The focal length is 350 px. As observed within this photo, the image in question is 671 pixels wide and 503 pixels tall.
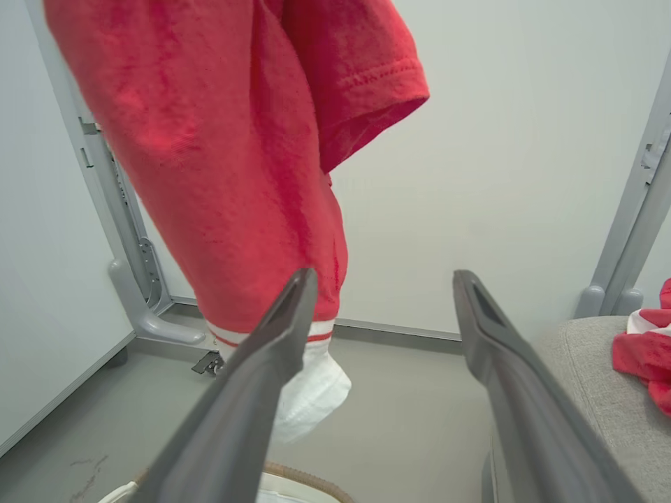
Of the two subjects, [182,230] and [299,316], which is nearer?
[299,316]

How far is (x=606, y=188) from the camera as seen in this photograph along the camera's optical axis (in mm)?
517

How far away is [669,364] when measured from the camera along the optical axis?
0.781 ft

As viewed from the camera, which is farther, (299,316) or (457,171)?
(457,171)

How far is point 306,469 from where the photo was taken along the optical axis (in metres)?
0.569

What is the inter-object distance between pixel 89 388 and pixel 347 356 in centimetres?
54.7

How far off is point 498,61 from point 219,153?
51.3 centimetres

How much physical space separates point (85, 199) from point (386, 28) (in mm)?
689

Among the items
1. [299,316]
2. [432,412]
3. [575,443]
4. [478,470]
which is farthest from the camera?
[432,412]

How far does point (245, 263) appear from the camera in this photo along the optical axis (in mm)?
158

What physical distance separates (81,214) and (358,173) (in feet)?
1.630

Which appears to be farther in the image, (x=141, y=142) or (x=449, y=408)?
(x=449, y=408)

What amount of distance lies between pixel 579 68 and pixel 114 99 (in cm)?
59.0

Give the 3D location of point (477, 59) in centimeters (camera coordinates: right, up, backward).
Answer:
(21.2, 29.0, -49.0)

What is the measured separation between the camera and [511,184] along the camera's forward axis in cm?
55.7

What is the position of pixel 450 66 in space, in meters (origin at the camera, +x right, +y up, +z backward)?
(0.176, 0.284, -0.505)

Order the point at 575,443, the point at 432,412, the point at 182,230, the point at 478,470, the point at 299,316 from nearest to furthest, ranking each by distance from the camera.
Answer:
the point at 575,443
the point at 299,316
the point at 182,230
the point at 478,470
the point at 432,412

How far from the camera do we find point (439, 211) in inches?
24.17

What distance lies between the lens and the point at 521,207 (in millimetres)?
570

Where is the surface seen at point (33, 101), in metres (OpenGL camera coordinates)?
(-0.456, 0.227, -0.542)

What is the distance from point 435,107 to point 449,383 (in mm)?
543

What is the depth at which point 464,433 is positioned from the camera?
23.48 inches

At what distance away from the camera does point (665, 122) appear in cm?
45.5
